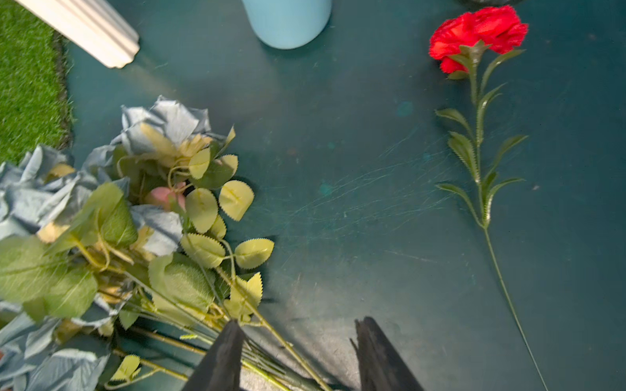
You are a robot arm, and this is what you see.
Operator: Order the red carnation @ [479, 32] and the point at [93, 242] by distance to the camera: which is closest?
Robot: The point at [93, 242]
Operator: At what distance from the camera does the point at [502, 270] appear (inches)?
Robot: About 10.4 inches
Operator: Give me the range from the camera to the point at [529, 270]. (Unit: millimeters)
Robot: About 261 millimeters
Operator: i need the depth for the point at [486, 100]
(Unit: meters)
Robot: About 0.257 meters
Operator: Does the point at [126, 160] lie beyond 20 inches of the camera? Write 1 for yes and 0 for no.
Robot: 0
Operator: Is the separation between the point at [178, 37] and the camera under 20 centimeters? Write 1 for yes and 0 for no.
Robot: 0
